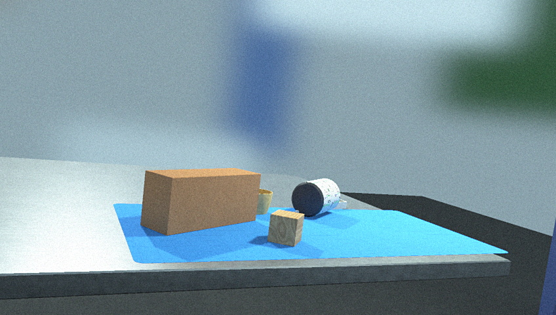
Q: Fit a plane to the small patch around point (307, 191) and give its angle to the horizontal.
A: 90°
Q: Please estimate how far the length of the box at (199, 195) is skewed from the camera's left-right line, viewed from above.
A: 52°
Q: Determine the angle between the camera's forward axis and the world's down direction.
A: 85°
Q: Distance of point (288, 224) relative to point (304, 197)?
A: 9.1 inches
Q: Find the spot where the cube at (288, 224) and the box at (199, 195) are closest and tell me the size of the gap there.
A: 3.3 inches
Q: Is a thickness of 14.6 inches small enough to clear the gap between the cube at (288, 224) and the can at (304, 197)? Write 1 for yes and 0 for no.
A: 0
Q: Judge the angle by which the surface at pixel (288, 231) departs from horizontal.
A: 90°
